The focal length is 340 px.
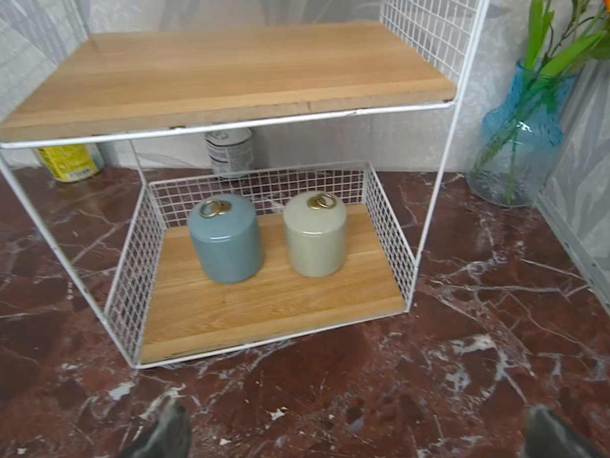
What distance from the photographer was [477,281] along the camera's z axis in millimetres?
433

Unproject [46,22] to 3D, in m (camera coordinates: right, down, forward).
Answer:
(-0.363, -0.277, 0.550)

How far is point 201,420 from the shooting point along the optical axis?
13.56 inches

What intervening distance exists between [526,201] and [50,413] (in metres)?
0.664

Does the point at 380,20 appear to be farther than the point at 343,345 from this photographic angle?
Yes

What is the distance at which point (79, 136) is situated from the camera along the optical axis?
233mm

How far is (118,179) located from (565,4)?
74.1cm

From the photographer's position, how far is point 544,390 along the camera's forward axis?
0.330 metres

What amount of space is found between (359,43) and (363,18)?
230 millimetres

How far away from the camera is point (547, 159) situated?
48.2 cm

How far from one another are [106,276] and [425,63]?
1.456 ft

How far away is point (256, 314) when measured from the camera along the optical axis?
0.406 m

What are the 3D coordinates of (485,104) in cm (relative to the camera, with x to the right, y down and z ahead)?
(32.3, -20.8, 56.6)

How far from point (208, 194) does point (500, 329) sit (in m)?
0.471

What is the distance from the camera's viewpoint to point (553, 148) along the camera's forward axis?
46.8 cm

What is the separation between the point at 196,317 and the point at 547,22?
58.3cm

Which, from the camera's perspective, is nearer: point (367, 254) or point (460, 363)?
point (460, 363)

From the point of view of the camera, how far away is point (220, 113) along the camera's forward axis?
235 millimetres

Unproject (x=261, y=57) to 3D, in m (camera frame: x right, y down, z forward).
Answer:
(-0.034, -0.136, 0.298)

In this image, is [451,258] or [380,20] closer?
[451,258]

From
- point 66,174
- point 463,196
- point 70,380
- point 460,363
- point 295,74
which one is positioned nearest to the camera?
point 295,74

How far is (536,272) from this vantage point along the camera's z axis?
17.19 inches

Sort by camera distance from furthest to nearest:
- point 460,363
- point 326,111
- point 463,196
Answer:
point 463,196 → point 460,363 → point 326,111
